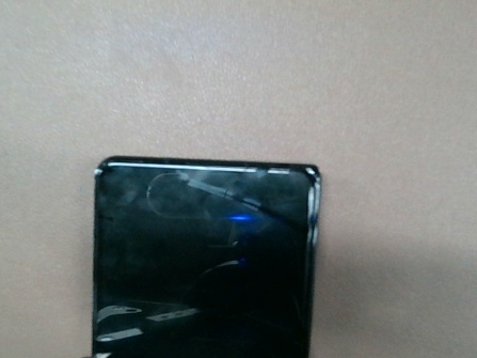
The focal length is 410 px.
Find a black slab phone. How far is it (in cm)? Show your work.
Location: (204, 244)
Opposite edges: (93, 318), (309, 321)
Size in pixels = √((309 - 93)² + (321 - 318)²) = 216 px
Actual size ≈ 7.1 cm
Distance from the camera = focal length × actual size / size in pixels = 410 × 7.1 / 216 = 13.5 cm
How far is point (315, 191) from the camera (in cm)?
12.6
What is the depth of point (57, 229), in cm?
14.4
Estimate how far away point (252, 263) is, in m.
0.129
